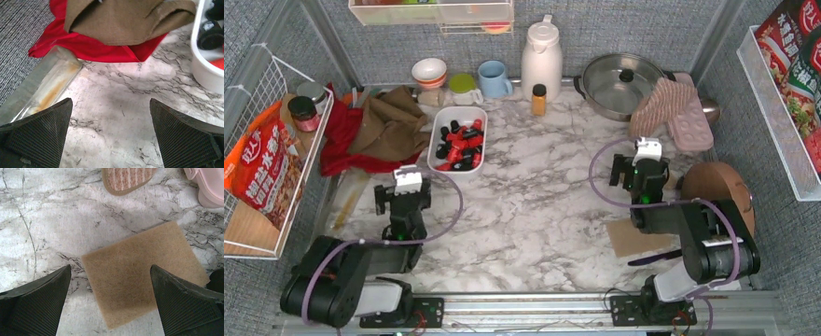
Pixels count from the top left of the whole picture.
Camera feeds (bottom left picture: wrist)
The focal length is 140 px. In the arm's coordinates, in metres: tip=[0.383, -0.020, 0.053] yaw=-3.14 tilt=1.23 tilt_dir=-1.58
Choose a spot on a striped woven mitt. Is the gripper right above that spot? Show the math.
Striped woven mitt: at (127, 178)
Spot straight below the gripper: (107, 275)
Error right in the picture ≈ 0.029 m
Error up in the picture ≈ 0.143 m
Picture right, in the arm's axes = (cos(yaw), sin(yaw)) = (cos(-3.14), sin(-3.14)) = (-1.000, -0.002)
Picture up, in the arm's axes = (-sin(yaw), cos(yaw)) = (0.002, -1.000)
Move = error right × picture right + error up × picture up = 0.029 × (-1.000, -0.002) + 0.143 × (0.002, -1.000) = (-0.029, -0.143) m
Goal = tip + move = (0.383, -0.020) + (-0.029, -0.143) = (0.354, -0.163) m
Length of the move = √((-0.029)² + (-0.143)²) = 0.146 m
Lined up (within 0.02 m)? 0.146 ≥ 0.02, so no
